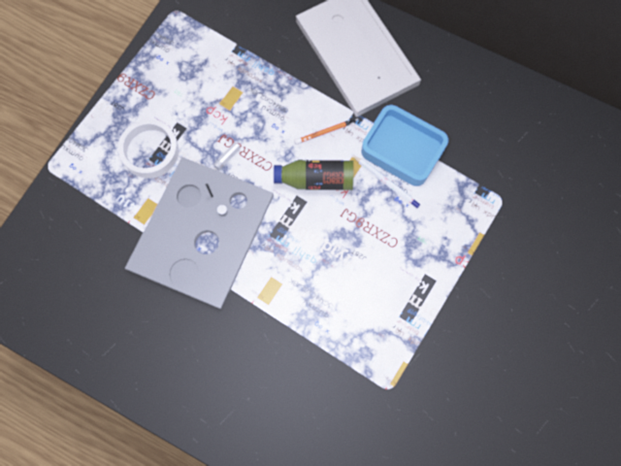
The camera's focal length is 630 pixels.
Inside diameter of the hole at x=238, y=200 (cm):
2.8
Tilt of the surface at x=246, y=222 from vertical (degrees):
90
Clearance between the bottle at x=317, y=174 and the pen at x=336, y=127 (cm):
3.9
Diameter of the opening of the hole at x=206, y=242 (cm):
3.9
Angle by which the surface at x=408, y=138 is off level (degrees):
0
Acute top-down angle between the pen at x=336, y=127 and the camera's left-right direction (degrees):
22
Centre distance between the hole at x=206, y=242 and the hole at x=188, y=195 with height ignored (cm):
8.1
